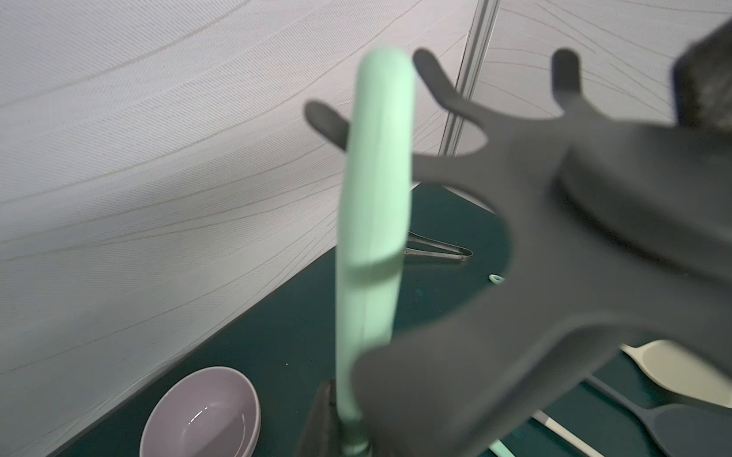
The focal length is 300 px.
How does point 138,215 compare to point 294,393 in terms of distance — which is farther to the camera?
point 294,393

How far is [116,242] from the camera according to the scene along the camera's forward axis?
0.286 meters

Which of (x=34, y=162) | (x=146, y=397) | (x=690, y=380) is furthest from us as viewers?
(x=690, y=380)

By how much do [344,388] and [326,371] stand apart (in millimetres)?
374

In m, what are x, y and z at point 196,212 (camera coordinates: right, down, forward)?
(-0.195, -0.017, 0.336)

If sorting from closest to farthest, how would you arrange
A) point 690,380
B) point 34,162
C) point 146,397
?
1. point 34,162
2. point 146,397
3. point 690,380

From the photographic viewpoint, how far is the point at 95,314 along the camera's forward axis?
0.302m

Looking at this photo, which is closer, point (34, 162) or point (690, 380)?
point (34, 162)

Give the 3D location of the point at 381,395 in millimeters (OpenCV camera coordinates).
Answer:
(3, 35, 66)

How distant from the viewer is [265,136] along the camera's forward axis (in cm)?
35.7

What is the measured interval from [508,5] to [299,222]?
52.2 cm

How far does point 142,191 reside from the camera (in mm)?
282

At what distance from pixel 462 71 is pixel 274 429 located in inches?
26.42

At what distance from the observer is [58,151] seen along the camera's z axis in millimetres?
224

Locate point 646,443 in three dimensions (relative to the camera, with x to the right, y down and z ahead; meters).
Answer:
(0.354, 0.255, 0.381)

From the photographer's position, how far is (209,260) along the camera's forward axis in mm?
379

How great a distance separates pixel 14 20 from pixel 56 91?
4.1 cm

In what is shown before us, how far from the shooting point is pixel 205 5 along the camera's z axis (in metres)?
0.251

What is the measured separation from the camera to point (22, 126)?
203mm

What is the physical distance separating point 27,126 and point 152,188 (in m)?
0.093

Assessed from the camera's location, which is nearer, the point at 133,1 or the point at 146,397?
the point at 133,1

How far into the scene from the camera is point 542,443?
14.49 inches

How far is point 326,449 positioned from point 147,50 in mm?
299
